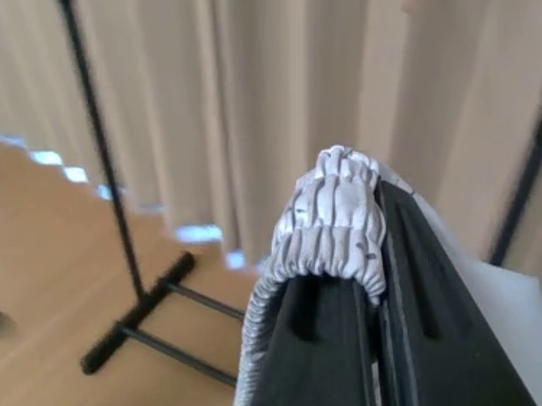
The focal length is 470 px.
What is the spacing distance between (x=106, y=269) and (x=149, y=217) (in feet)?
0.67

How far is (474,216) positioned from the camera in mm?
870

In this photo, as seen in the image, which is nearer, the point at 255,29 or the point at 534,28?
the point at 534,28

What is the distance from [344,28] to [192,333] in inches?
29.95

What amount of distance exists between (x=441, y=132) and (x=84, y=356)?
2.960 ft

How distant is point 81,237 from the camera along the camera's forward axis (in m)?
1.39

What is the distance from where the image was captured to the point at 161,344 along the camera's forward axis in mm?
1100

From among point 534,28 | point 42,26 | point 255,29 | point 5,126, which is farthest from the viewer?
point 5,126

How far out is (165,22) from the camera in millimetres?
928

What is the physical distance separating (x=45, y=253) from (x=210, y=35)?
2.617 feet

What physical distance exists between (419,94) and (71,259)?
3.321ft

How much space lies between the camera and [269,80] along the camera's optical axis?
919 mm

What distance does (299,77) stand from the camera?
2.963 ft

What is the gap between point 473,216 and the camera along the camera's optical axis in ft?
2.86

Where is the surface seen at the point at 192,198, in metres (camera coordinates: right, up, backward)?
(-0.193, 0.010, -1.232)

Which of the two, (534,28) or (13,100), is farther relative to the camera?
(13,100)

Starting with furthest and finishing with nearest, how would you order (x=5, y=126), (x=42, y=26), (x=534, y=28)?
1. (x=5, y=126)
2. (x=42, y=26)
3. (x=534, y=28)

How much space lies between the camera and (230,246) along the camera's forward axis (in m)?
1.30

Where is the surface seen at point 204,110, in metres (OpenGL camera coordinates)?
(-0.140, 0.200, -1.054)

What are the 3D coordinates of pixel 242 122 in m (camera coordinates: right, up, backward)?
(-0.056, 0.167, -0.999)

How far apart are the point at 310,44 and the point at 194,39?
24.3cm

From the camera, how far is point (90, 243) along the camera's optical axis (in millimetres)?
1375

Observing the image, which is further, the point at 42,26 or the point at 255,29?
the point at 42,26
